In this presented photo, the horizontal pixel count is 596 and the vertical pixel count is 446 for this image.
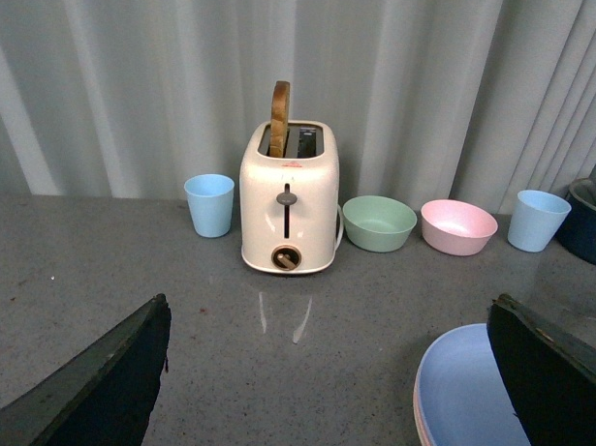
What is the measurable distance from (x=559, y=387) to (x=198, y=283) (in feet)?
1.637

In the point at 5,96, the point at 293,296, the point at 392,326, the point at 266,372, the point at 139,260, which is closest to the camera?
the point at 266,372

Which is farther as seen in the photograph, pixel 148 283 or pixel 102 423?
pixel 148 283

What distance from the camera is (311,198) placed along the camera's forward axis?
477 mm

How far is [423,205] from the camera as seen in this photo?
732 millimetres

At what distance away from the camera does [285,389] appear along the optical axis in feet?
1.297

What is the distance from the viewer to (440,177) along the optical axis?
0.693m

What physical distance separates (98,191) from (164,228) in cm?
21.1

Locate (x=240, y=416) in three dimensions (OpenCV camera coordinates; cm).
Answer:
(-5.5, 18.6, 36.7)

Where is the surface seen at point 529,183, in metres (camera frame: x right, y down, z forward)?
(0.422, -0.072, 0.705)

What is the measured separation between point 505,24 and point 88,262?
0.722 meters

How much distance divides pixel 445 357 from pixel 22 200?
0.776 m

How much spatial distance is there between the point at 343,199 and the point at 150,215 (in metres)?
0.359

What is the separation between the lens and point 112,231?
2.105 feet

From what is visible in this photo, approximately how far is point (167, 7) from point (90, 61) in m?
0.149

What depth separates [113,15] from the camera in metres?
0.581

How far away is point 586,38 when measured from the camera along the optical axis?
0.558 m

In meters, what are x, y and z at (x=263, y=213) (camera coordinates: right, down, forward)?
(-0.044, -0.012, 0.491)

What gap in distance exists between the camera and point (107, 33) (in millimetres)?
588

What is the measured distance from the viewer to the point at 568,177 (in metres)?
0.696

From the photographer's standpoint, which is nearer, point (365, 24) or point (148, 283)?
point (148, 283)

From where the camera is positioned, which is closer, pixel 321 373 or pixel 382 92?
pixel 321 373

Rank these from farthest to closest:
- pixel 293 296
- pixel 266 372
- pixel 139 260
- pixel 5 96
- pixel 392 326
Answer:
pixel 5 96, pixel 139 260, pixel 293 296, pixel 392 326, pixel 266 372
